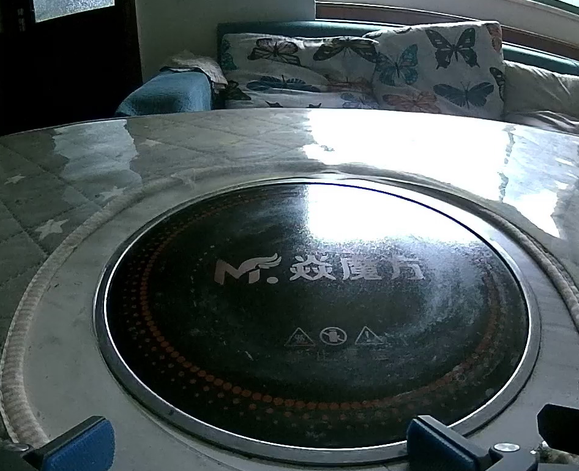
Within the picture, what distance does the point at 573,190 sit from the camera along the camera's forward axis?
1.226 feet

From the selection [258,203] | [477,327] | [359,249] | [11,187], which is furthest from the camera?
[11,187]

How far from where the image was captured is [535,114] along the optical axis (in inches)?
67.58

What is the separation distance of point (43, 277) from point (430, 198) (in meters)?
0.275

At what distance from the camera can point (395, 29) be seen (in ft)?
5.572

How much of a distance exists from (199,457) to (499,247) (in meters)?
0.229

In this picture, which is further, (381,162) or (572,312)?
(381,162)

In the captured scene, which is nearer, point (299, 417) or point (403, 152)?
point (299, 417)

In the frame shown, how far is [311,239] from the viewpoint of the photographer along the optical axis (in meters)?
0.284

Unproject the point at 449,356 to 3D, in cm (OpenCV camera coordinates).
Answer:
(7.4, 5.3, 19.5)

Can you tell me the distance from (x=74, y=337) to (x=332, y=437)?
0.135m

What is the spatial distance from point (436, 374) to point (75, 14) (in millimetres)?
2450

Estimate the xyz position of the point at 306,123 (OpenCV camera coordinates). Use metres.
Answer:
(0.020, -0.125, 0.494)

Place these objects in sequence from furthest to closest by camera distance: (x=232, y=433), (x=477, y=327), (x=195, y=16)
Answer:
(x=195, y=16), (x=477, y=327), (x=232, y=433)

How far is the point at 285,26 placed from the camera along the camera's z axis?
71.30 inches

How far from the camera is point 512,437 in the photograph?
152 mm

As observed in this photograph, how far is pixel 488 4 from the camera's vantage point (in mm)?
2276

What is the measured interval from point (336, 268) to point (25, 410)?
178mm

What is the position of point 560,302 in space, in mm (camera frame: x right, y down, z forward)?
(158, 32, 228)

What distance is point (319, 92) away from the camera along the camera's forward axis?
169.6 cm

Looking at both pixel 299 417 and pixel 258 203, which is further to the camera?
pixel 258 203

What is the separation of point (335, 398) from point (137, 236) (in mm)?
178

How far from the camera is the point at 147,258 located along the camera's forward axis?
267 mm
